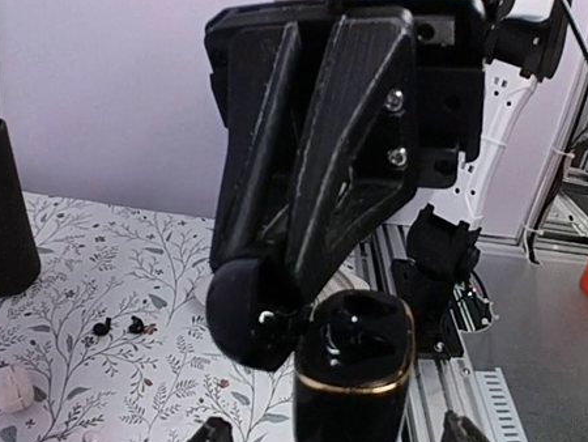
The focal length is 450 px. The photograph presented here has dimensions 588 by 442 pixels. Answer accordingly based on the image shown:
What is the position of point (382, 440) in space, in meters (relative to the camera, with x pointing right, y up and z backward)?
(0.016, -0.041, -0.076)

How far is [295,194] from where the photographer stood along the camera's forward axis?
0.10 metres

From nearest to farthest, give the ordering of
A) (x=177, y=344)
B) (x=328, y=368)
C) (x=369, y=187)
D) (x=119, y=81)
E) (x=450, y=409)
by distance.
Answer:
(x=328, y=368), (x=369, y=187), (x=450, y=409), (x=177, y=344), (x=119, y=81)

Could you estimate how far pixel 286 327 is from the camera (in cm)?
8.9

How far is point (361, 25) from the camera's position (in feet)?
0.38

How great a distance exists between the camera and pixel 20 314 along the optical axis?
476 millimetres

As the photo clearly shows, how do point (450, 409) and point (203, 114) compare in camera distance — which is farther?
point (203, 114)

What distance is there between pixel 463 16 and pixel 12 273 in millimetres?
564

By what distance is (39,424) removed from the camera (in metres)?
0.36

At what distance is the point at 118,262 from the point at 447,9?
569 mm

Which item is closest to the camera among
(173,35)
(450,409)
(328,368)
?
(328,368)

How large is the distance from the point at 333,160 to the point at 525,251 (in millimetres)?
767

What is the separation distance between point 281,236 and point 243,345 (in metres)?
0.03

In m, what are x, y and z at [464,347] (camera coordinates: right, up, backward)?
(0.215, -0.163, -0.524)

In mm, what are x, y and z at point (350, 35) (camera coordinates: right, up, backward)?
(15, 51, -115)

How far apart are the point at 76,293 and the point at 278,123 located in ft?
1.67

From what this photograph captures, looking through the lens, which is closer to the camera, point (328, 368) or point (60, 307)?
point (328, 368)

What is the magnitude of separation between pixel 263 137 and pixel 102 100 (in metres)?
0.68

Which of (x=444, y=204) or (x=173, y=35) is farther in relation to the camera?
(x=173, y=35)

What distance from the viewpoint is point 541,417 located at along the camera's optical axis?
1.395 feet

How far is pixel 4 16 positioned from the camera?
2.008ft

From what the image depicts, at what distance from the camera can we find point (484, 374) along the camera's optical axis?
484 millimetres

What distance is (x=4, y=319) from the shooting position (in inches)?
18.25
